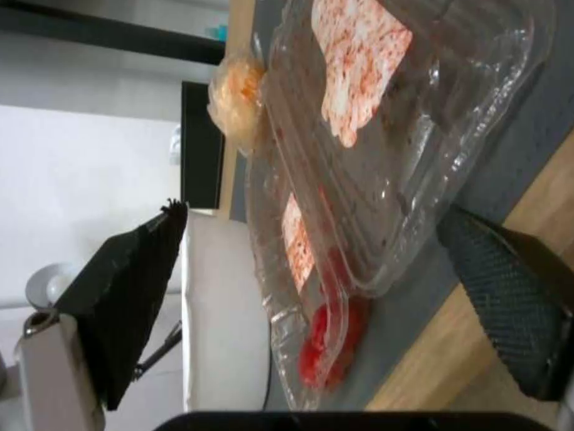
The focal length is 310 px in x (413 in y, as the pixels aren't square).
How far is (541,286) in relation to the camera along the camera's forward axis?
7.4cm

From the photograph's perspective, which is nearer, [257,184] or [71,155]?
[257,184]

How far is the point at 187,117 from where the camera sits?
27.73 inches

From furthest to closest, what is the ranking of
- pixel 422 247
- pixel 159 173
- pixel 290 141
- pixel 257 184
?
pixel 159 173 → pixel 257 184 → pixel 290 141 → pixel 422 247

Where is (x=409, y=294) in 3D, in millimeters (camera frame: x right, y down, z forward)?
(59, 28, 146)

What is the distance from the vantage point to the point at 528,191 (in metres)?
0.096

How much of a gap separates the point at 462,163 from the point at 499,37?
0.034 m

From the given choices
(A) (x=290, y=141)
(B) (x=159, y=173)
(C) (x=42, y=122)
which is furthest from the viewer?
(B) (x=159, y=173)

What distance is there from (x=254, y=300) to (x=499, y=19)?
0.957ft

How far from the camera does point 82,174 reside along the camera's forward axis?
0.785 meters

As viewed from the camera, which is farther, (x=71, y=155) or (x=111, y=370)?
(x=71, y=155)

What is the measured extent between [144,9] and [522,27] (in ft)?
3.889

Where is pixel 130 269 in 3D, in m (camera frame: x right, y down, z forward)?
(-0.046, 0.012, 0.090)

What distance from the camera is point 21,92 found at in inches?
27.14

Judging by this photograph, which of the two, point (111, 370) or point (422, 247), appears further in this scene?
point (422, 247)

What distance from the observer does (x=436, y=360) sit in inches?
5.21

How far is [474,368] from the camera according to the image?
12.1 centimetres

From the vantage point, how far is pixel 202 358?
0.306m

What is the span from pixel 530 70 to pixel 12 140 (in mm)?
931

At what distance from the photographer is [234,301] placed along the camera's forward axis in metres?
0.333

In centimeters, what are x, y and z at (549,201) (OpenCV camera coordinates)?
(7.9, -0.3, 9.1)

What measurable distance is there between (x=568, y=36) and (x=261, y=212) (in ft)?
0.837

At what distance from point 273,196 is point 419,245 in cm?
19.9
